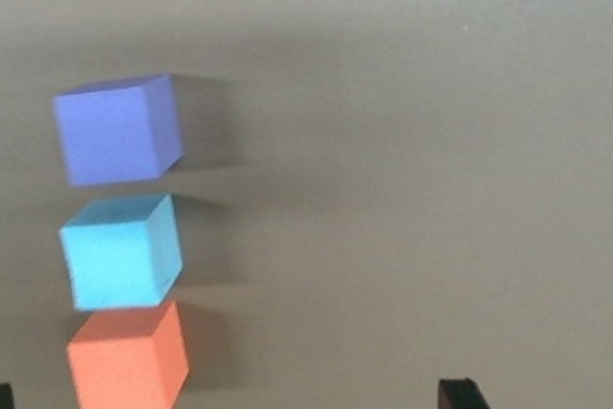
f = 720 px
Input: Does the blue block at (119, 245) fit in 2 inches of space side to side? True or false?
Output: false
